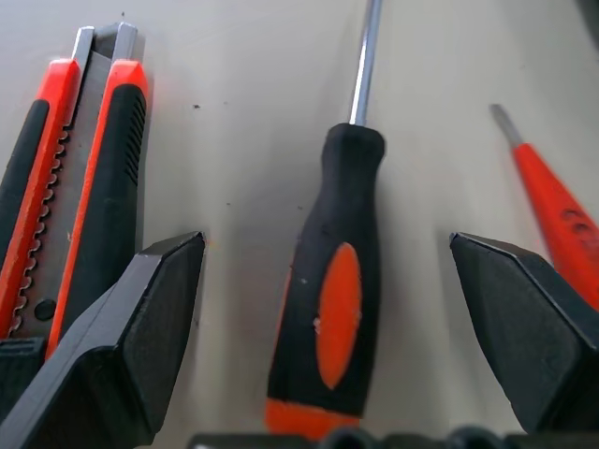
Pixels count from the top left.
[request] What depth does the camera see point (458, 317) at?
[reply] 0.101 m
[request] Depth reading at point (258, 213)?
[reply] 0.108 m
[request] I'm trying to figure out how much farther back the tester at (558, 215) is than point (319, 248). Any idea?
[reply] 0.023 m
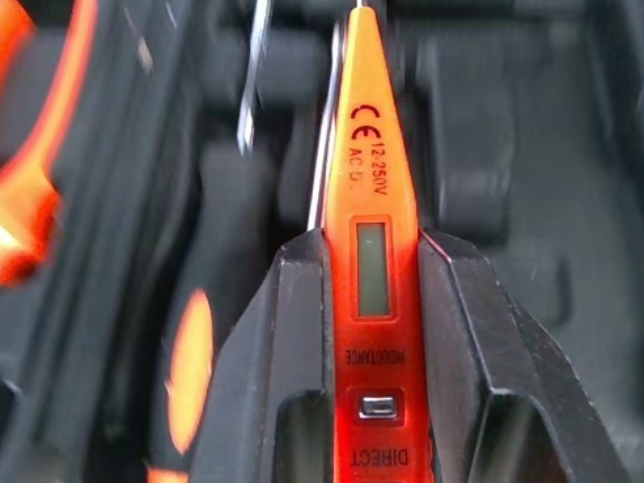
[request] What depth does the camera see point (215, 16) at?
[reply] 0.150 m
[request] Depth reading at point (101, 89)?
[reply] 0.136 m
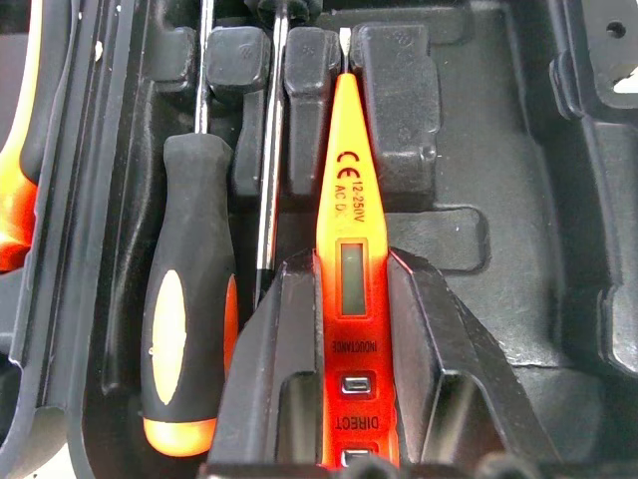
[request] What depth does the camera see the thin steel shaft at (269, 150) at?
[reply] 0.113 m
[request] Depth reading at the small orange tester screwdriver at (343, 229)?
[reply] 0.095 m
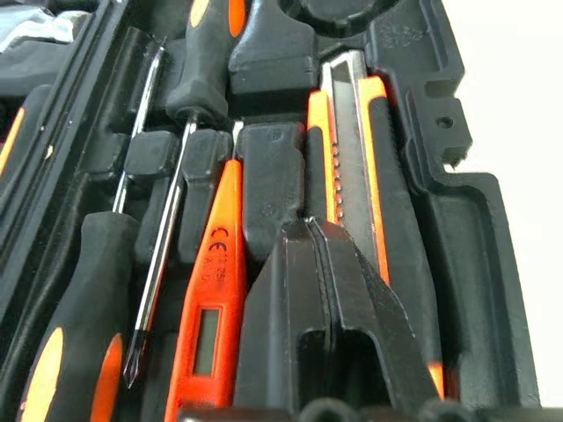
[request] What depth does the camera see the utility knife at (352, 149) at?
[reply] 0.118 m
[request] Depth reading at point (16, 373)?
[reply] 0.103 m
